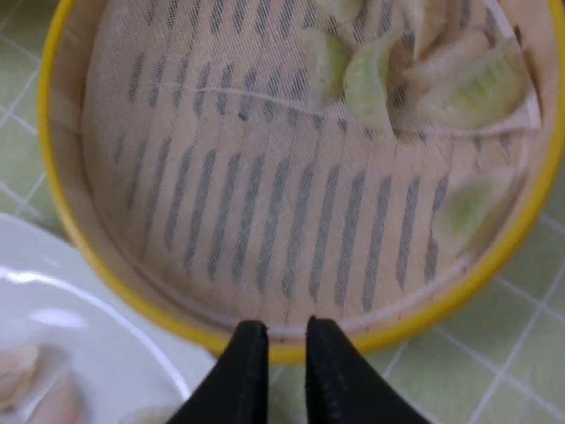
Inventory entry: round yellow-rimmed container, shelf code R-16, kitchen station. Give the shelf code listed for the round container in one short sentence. The shelf code listed is R-16.
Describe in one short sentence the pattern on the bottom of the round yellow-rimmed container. It has rows of dark, narrow stripes on a beige background.
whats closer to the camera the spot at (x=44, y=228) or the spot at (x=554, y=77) The spot at (x=554, y=77).
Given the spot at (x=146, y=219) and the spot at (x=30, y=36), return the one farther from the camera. The spot at (x=30, y=36).
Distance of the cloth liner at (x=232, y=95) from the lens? 30.5 cm.
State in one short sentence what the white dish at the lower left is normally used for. It is normally used for holding or serving food.
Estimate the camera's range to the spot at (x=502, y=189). 25.5 cm.
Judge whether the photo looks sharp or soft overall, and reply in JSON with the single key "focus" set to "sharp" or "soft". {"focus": "soft"}
